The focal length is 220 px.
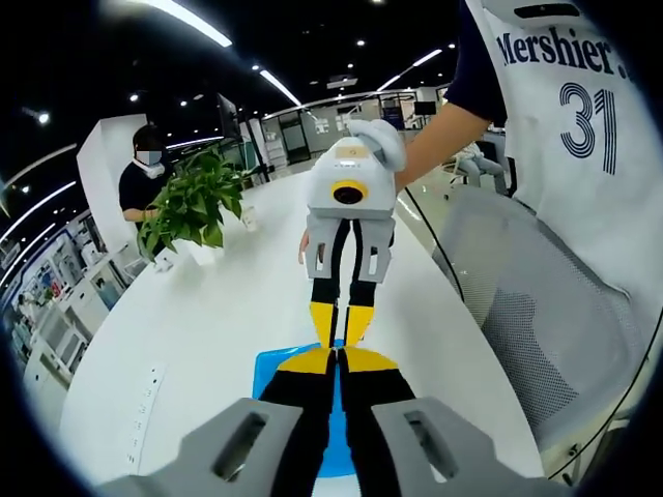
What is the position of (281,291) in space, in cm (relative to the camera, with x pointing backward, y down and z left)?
(-44.9, 8.7, 11.3)

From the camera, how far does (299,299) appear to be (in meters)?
0.414

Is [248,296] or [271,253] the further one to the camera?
[271,253]

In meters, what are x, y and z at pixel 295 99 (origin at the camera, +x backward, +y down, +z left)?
(-4.816, -4.060, 1.050)

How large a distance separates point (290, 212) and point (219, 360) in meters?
0.668

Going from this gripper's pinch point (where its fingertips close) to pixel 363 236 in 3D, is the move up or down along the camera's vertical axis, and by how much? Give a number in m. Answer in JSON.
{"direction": "up", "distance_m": 0.071}

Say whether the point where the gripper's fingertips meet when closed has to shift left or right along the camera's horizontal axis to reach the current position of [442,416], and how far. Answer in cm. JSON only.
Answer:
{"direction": "right", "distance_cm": 2.8}

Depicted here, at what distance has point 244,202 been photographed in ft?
4.256

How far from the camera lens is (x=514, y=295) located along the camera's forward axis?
0.256 m

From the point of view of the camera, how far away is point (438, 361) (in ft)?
0.785

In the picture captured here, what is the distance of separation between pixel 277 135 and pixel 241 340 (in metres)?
6.336

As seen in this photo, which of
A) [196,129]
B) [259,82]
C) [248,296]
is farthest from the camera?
[196,129]

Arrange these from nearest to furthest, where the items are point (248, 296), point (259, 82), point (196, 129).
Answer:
point (248, 296), point (259, 82), point (196, 129)

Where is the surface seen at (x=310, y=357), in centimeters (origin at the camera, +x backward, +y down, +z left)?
(-9.6, 5.2, 1.2)

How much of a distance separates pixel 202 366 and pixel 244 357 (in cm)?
9.4

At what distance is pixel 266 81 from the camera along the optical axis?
3380 millimetres

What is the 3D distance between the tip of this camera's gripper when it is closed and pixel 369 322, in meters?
0.064

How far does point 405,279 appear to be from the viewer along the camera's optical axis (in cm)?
39.7

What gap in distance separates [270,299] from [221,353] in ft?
0.506

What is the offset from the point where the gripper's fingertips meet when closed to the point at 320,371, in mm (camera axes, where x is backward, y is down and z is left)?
(31, -6, 10)

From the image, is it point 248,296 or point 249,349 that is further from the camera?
point 248,296

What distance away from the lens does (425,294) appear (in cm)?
35.1

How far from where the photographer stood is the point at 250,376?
278 millimetres

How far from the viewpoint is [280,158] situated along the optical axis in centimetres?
579.1

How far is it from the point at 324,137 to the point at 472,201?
6.009 metres

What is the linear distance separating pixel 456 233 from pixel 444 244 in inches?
1.46

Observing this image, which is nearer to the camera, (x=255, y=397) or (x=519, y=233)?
(x=255, y=397)
